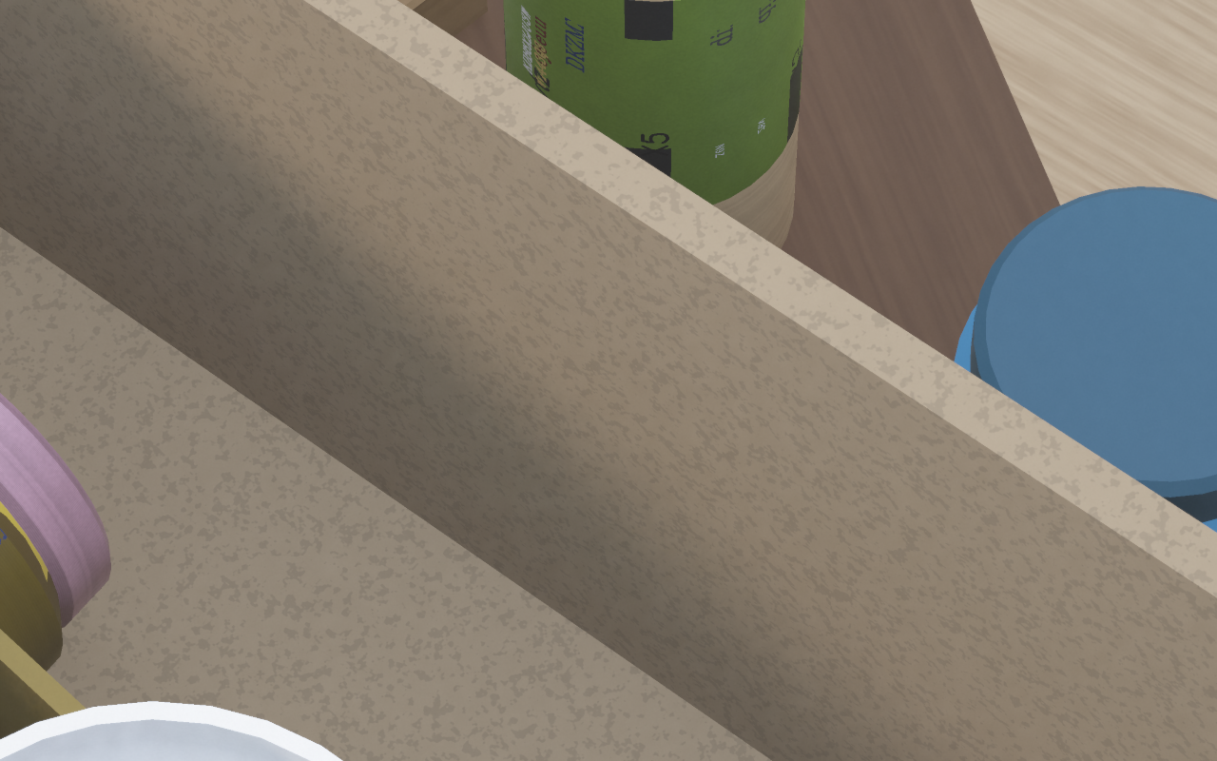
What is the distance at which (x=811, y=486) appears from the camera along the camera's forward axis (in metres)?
0.858

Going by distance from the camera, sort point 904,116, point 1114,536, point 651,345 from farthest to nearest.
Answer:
1. point 904,116
2. point 651,345
3. point 1114,536

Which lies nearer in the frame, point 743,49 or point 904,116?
point 743,49

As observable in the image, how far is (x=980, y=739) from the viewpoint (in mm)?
889

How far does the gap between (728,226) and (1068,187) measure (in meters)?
1.278

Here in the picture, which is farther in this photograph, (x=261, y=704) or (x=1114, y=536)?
(x=261, y=704)

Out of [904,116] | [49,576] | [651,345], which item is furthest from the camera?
[904,116]

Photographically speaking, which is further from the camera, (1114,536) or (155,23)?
(155,23)

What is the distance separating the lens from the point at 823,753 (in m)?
0.941

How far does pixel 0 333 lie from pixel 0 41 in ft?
0.269

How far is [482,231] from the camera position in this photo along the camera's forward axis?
871mm

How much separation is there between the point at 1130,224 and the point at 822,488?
0.248 ft

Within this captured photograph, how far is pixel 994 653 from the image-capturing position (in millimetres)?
859

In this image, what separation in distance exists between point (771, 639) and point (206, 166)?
14.1 centimetres

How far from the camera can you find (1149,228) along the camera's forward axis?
874 mm

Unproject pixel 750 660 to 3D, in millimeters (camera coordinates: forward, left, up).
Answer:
(931, -27, -54)

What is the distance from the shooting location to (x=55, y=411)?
3.285 feet

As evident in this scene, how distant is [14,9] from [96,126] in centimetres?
3.0

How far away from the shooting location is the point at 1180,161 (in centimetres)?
209.7

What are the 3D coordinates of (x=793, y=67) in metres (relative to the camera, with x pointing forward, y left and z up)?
(0.968, -0.037, 0.062)

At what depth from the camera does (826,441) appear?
84.2cm

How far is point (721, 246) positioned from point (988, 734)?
0.118 m

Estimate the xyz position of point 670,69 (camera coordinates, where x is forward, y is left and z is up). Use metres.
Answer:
(0.936, -0.012, 0.060)
